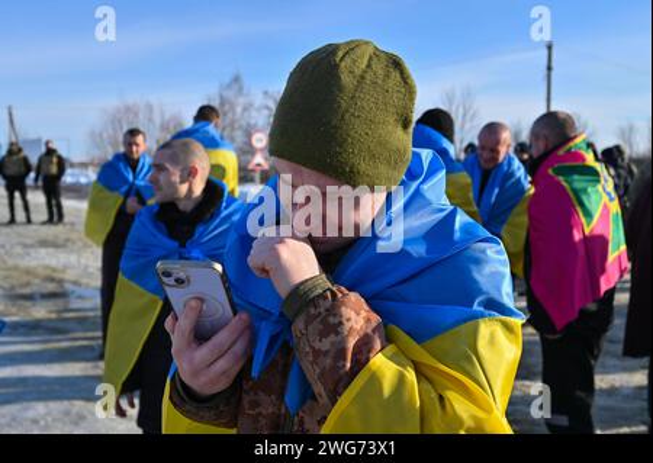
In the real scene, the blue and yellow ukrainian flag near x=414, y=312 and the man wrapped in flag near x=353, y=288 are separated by 0.1 m, point to point.
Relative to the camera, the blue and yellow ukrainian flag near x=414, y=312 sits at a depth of 1.5 m.
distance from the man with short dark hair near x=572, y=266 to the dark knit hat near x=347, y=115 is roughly 2.5 m
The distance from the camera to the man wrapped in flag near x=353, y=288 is 1.6 m.
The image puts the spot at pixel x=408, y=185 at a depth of 1.7 m.
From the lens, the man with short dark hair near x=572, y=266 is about 3.8 m away.
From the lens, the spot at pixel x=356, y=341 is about 1.5 m away.
